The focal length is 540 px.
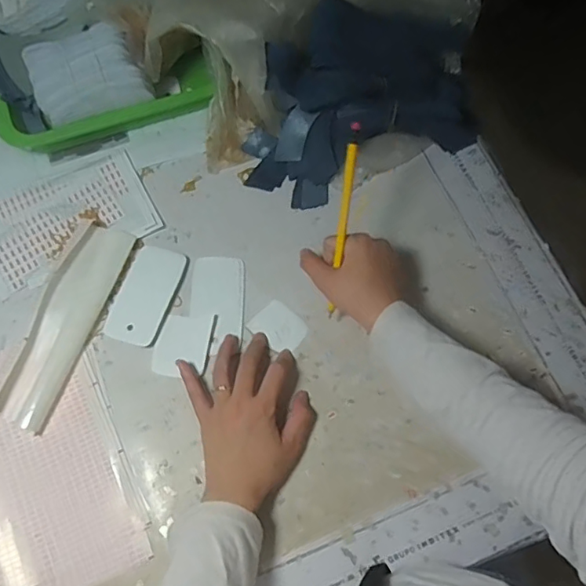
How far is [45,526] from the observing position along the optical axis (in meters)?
0.46

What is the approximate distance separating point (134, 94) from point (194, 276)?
7.74 inches

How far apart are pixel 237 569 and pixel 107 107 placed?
0.45 m

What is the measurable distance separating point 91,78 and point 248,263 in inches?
9.69

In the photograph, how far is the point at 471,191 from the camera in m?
0.59

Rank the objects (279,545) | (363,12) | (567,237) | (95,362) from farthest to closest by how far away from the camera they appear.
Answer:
(567,237) > (363,12) > (95,362) > (279,545)

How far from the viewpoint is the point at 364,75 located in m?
0.58

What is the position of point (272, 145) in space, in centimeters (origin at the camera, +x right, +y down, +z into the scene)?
(-2.2, -16.1, 59.6)

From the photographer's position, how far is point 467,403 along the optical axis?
1.370ft

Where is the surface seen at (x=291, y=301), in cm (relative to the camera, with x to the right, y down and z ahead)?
(-0.2, 0.9, 54.8)

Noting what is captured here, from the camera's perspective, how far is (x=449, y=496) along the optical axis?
1.561 ft

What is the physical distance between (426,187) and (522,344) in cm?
19.5

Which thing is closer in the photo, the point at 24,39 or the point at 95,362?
the point at 95,362

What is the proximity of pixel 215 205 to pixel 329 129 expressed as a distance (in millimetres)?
148

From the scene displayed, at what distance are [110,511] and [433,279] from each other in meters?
0.38

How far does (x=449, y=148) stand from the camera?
0.61m

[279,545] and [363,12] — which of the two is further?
[363,12]

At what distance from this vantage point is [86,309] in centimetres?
52.9

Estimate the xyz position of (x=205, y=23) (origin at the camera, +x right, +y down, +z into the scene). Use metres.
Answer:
(-0.078, -0.242, 0.491)

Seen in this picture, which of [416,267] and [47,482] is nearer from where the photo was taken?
[47,482]

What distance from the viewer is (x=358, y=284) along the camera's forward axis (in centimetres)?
47.7

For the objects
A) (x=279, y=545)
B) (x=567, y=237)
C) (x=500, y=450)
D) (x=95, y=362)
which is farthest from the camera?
(x=567, y=237)

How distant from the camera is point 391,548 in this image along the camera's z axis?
458 millimetres
